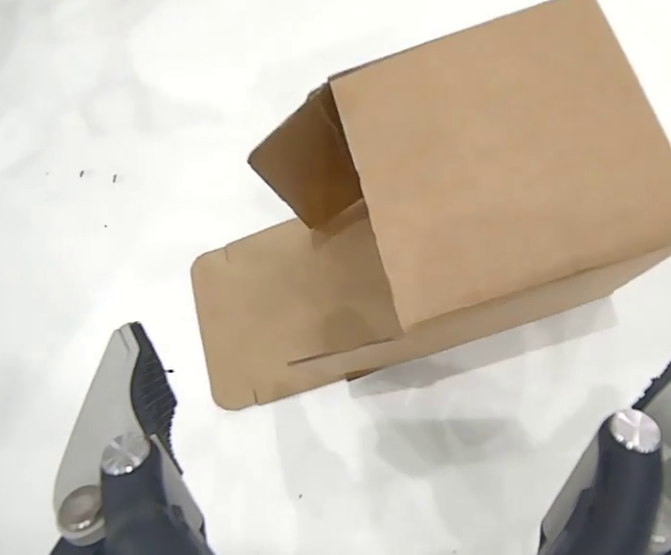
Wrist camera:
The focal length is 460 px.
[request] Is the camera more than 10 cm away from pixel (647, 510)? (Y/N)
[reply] N.
